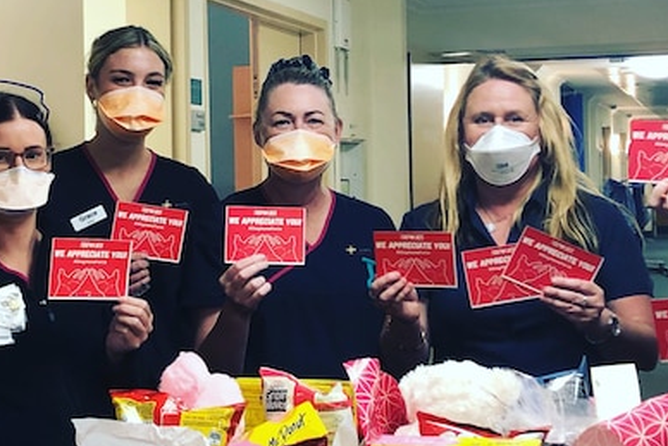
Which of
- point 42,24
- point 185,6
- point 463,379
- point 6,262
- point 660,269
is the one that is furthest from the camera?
point 660,269

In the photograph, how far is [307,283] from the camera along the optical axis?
239cm

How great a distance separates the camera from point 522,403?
1.73 metres

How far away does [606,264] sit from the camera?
2.28 m

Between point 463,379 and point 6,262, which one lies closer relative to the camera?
point 463,379

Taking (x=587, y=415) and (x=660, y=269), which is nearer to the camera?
(x=587, y=415)

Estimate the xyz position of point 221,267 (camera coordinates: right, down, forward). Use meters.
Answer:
(-0.22, 0.09, 2.52)

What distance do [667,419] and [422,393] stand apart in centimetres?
33

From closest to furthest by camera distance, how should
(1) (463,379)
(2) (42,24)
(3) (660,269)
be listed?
1. (1) (463,379)
2. (2) (42,24)
3. (3) (660,269)

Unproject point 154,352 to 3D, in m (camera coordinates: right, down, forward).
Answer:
(-0.34, 0.25, 2.40)

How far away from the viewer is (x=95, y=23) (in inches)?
205

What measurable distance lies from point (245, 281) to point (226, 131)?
3.40 meters

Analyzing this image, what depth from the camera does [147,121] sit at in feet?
8.24

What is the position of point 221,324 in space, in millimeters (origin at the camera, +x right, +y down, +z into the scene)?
(-207, 186, 2312)

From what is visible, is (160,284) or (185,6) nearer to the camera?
(160,284)

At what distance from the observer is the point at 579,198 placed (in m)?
2.33

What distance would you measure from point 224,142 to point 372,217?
3.10 m

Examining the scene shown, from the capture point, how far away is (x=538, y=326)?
225 centimetres

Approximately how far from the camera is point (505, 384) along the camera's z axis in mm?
1720

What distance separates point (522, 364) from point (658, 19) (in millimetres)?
6043

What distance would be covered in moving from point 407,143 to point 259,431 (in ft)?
18.6

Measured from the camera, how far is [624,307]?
88.5 inches

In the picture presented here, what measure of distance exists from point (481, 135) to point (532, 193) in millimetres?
144
